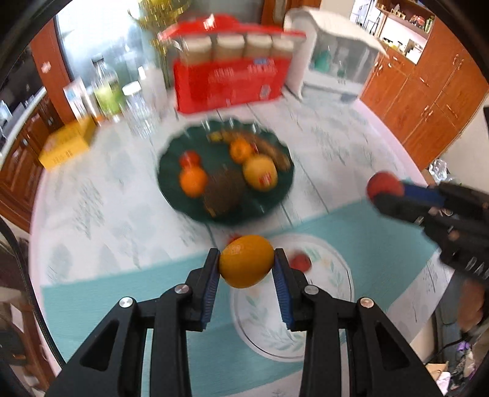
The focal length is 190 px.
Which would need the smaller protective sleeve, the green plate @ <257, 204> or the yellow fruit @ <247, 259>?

The yellow fruit.

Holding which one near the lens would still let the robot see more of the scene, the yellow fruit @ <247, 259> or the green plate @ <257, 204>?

The yellow fruit.

